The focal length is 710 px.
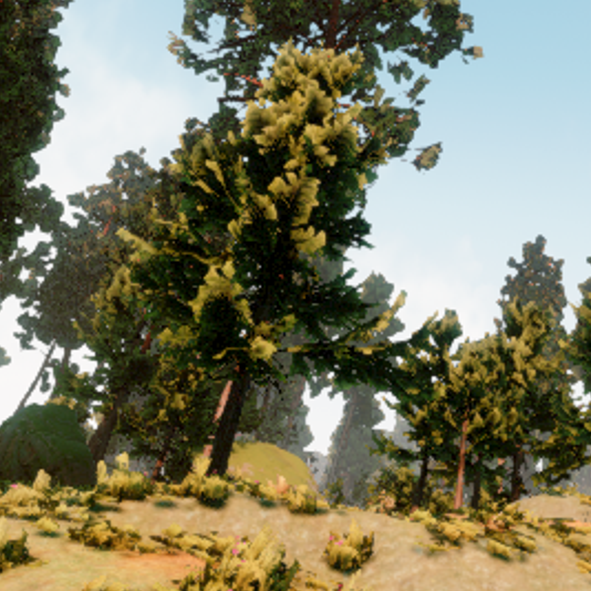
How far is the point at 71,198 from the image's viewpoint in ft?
270

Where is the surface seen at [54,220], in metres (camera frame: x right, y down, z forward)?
(-22.67, -8.00, 71.58)

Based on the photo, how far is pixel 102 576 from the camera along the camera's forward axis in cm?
679

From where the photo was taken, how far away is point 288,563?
912 cm

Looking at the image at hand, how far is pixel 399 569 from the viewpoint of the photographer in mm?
9164

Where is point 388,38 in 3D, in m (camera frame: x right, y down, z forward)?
(6.88, -18.95, 49.03)

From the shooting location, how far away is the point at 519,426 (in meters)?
22.9

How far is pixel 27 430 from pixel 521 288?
51.7 metres

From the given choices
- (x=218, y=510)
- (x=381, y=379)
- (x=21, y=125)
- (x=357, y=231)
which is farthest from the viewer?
(x=21, y=125)

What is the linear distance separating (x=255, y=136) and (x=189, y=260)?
3088 mm

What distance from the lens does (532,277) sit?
242 ft

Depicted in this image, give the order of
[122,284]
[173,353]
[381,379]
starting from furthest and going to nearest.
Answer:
[122,284], [381,379], [173,353]

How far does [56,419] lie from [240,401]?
27863 mm

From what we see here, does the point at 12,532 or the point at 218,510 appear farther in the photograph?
the point at 218,510

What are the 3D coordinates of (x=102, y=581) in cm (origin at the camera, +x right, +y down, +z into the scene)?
(-153, 229, 673)

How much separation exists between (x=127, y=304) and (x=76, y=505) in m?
34.8

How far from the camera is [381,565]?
9267 millimetres

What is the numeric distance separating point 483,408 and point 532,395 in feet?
56.7

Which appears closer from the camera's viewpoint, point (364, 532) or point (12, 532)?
point (12, 532)

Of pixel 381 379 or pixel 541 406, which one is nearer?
pixel 381 379

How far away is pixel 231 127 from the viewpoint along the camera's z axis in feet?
184

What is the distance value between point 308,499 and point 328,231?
7432 millimetres

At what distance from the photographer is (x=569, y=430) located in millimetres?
12630
